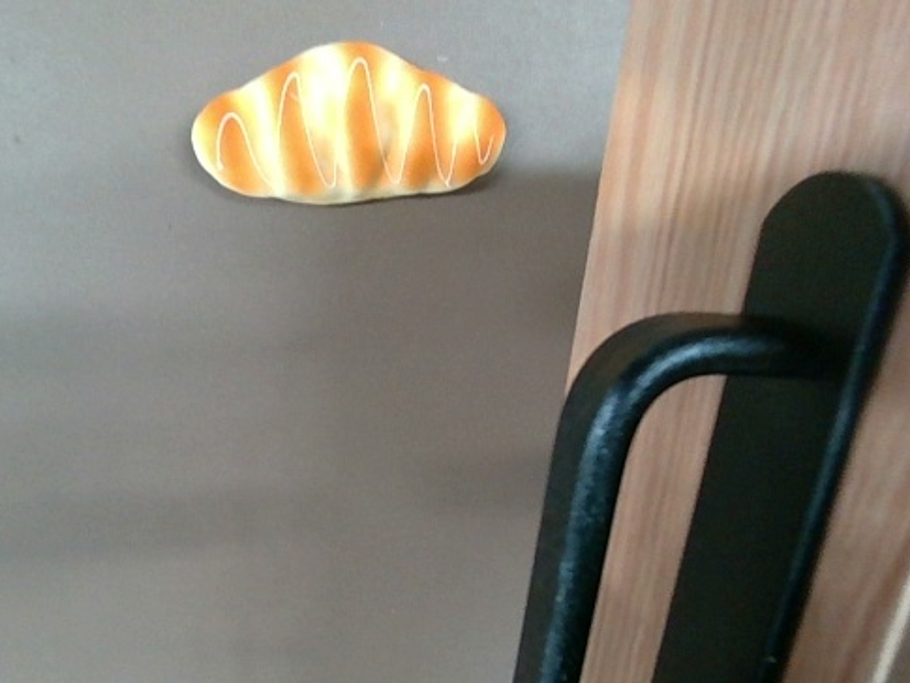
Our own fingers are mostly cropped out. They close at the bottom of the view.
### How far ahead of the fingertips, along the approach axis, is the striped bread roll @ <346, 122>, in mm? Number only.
162

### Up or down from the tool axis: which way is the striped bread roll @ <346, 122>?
up

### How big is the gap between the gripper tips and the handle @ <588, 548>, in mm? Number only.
81

